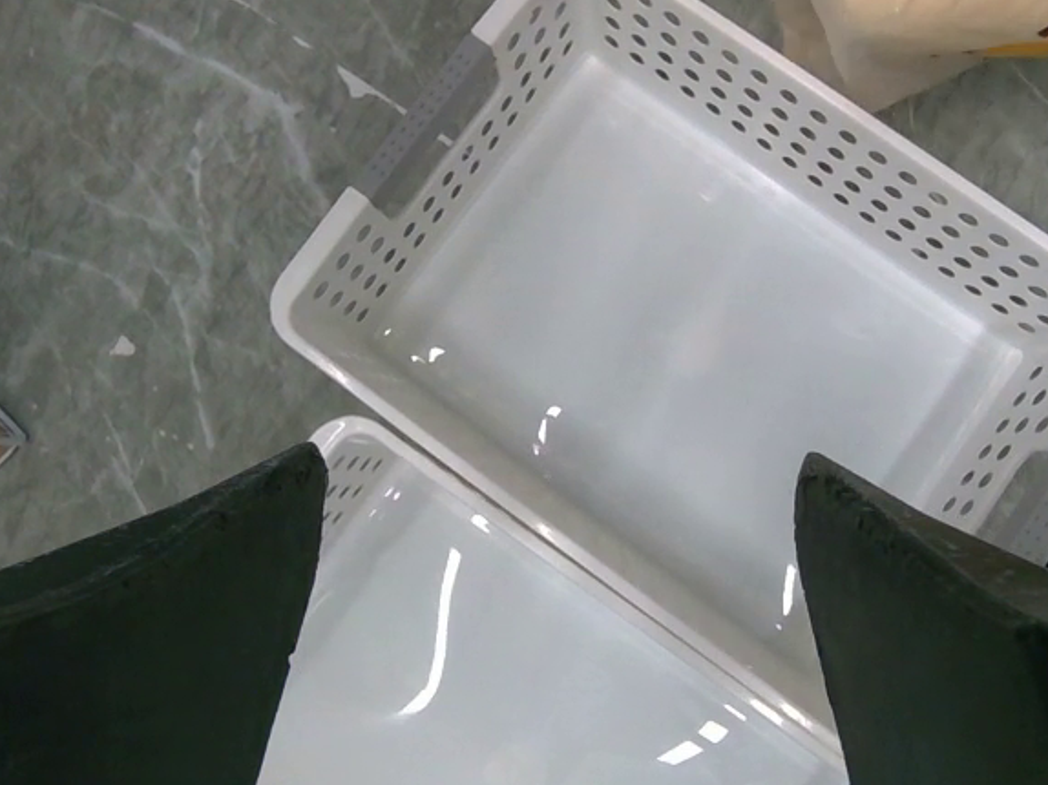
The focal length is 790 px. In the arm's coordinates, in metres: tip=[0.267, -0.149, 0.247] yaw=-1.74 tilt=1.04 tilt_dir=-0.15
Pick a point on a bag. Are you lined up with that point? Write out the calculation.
Bag: at (902, 4)
Spot straight below the gripper: (593, 484)
Offset right in the image ≈ 0.113 m
Offset up in the image ≈ 0.172 m
Image right, in the arm's axes = (cos(yaw), sin(yaw)) = (cos(-1.74), sin(-1.74)) = (-0.168, -0.986)
Image up, in the arm's axes = (-sin(yaw), cos(yaw)) = (0.986, -0.168)
Move = offset right * image right + offset up * image up = 0.113 * (-0.168, -0.986) + 0.172 * (0.986, -0.168) = (0.151, -0.140) m
Target = tip + move = (0.267, -0.149) + (0.151, -0.140) = (0.418, -0.289) m
Distance to move = sqrt(0.151^2 + (-0.140)^2) = 0.206 m
Lined up (within 0.02 m)? 0.206 >= 0.02, so no
